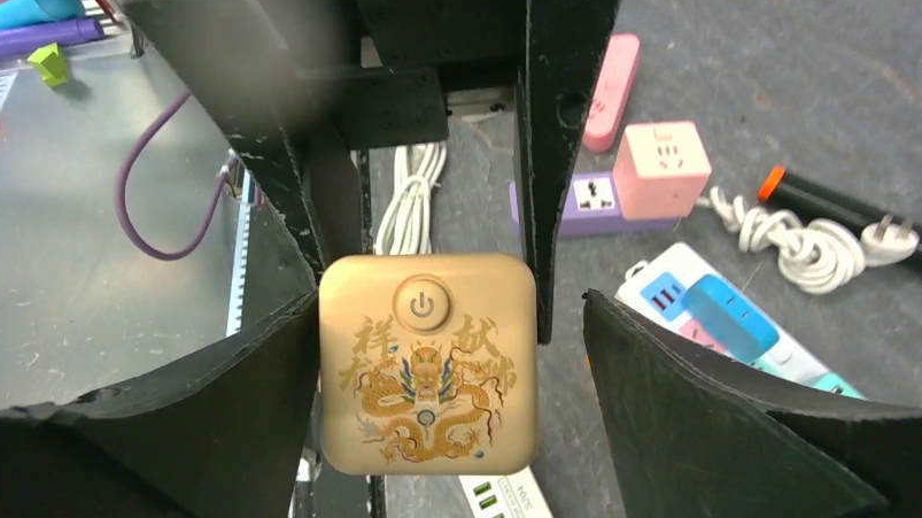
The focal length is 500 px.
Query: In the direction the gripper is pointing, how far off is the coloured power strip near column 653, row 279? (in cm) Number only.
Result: 16
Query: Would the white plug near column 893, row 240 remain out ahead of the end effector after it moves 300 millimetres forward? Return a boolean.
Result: false
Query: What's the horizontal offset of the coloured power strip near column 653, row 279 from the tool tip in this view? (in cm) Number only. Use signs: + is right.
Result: 16
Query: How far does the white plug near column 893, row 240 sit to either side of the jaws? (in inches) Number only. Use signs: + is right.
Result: 14
